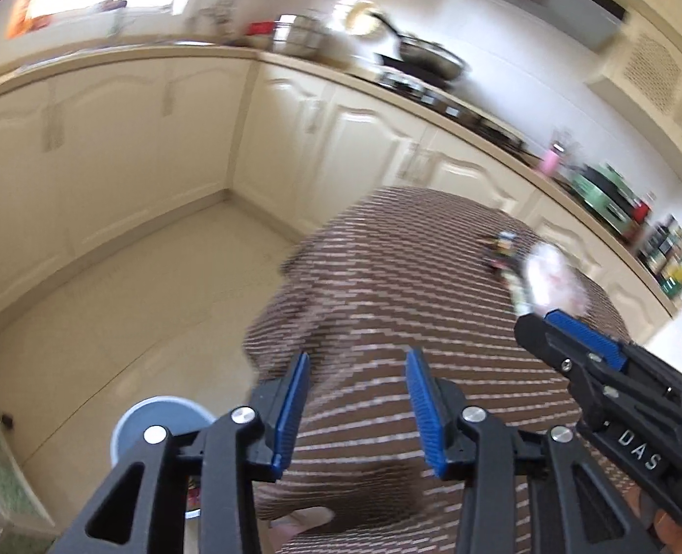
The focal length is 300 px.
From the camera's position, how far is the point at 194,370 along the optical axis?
2.663 ft

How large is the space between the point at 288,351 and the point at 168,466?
9.33 inches

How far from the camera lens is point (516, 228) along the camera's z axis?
1.559 ft

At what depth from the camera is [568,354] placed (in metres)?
0.111

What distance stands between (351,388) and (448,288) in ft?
0.428

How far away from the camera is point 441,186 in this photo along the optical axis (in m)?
0.957

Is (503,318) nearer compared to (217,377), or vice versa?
(503,318)

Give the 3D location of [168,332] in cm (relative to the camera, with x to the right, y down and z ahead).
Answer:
(-56.8, 17.9, 86.4)

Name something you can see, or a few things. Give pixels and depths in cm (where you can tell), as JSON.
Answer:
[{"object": "cream tiled floor", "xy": [123, 297], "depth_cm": 87.9}, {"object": "round pale blue waste bin", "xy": [156, 412], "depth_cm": 49.4}, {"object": "cream cabinet doors", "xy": [107, 140]}]

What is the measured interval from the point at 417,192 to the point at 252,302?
818mm

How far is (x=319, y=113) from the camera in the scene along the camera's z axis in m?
1.031

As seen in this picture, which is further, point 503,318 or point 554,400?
point 503,318

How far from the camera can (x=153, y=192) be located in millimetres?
1015

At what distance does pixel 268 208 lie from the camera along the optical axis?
4.529ft

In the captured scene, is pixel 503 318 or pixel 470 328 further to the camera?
pixel 503 318

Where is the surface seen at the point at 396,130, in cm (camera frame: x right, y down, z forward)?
(18.6, -50.2, 93.4)

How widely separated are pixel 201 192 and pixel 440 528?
147.0cm

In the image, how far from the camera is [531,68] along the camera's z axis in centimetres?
95.9
